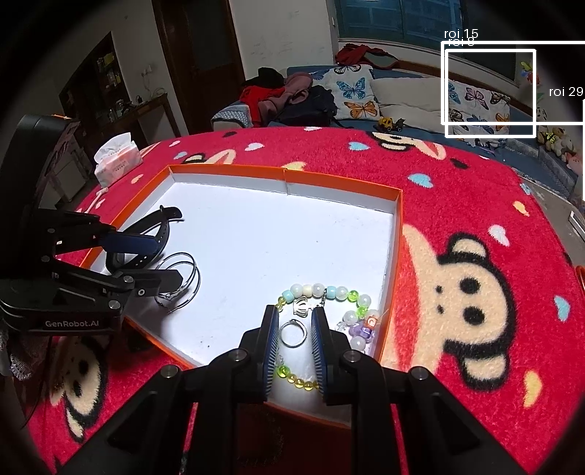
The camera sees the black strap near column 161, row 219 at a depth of 0.229 meters.
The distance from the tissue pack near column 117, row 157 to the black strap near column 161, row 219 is 0.325 meters.
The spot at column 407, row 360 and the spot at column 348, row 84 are 1.694 meters apart.
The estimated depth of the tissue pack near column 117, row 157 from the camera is 0.358 meters.
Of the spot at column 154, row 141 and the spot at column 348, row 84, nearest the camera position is the spot at column 348, row 84.
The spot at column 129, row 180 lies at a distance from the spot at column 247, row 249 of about 0.384 meters.
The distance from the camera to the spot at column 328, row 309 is 0.154 meters.
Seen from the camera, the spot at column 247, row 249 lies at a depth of 0.196 meters.
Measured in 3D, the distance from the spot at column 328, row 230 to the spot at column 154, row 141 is 3.196 meters.
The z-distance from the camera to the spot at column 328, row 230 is 0.199 meters.
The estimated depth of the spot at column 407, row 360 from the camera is 0.123 meters.
